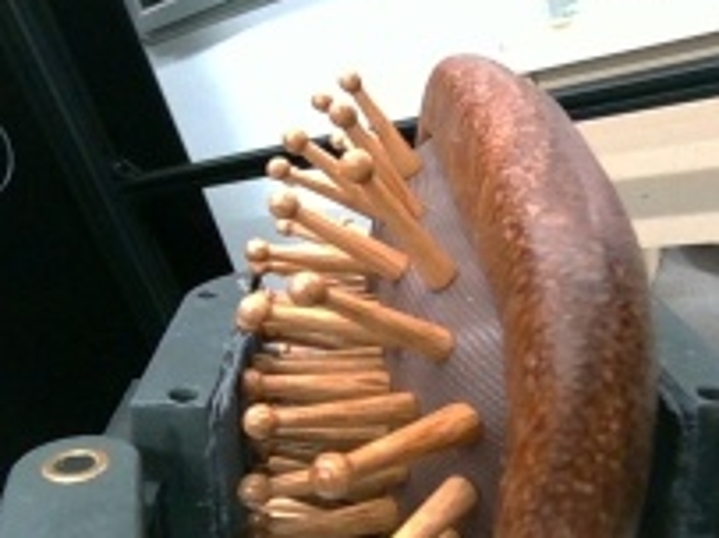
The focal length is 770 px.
<question>How far does the camera sit from point (x=664, y=256) (feet)? Round it. Leave out the unit.</question>
<answer>6</answer>
<question>how far away is point (x=86, y=235) from the camera in this shot
(in feet) Round it. Leave out the unit.</question>
<answer>5</answer>
<question>Looking at this photo, what's the depth of point (x=334, y=30) (feet)? Round it. Leave out the unit.</question>
<answer>4</answer>
<question>Which has the larger depth value, point (x=86, y=19) or point (x=646, y=104)?</question>
<answer>point (x=86, y=19)</answer>
